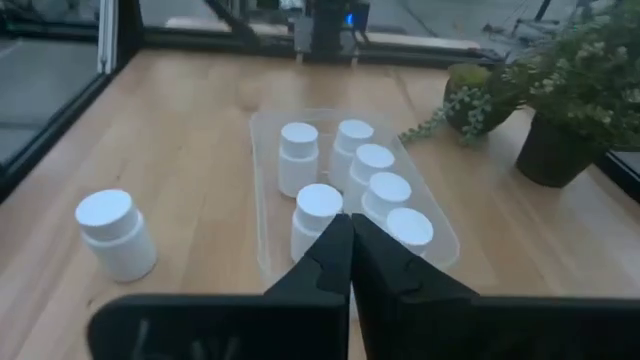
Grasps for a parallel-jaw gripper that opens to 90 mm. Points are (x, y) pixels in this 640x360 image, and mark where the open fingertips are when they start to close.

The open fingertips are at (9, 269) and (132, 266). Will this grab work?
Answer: No

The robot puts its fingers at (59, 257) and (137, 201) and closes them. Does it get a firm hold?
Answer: Yes

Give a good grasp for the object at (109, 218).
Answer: [[72, 254], [159, 216]]

